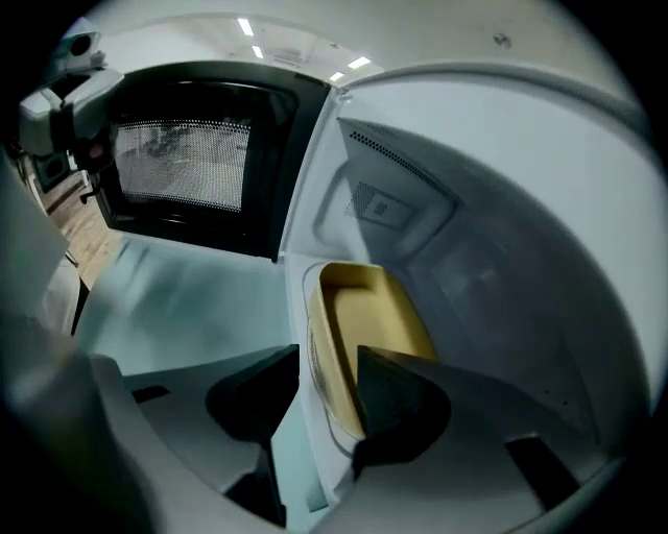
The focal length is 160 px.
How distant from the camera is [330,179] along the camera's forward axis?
0.167 metres

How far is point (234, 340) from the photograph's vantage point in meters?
0.166

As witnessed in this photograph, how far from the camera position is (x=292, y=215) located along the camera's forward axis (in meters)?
0.199

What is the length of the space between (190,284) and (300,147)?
0.759 ft

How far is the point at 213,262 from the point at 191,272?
1.48 inches

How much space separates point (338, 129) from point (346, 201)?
0.088m

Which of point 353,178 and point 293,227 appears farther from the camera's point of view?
point 293,227

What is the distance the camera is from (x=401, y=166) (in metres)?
0.167

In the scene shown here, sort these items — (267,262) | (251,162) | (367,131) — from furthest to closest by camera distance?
(267,262)
(251,162)
(367,131)

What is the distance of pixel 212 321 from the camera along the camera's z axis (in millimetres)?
168

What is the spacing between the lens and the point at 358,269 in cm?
19.3

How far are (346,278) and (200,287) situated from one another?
0.205 metres

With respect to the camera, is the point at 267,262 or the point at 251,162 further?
the point at 267,262

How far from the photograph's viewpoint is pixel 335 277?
0.190 metres

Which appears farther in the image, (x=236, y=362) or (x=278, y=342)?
(x=278, y=342)

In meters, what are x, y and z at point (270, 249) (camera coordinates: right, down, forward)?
(-0.101, -0.028, 0.247)

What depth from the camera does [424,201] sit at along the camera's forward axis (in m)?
0.216

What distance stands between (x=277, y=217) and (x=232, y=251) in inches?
4.16

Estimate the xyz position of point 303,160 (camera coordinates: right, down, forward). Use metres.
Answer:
(-0.032, -0.117, 0.151)

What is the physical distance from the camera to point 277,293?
22.4 cm

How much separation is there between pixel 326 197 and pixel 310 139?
0.226 ft

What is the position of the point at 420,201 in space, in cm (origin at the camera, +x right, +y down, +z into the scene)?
(13.5, -10.1, 21.5)

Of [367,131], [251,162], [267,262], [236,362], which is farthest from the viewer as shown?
[267,262]
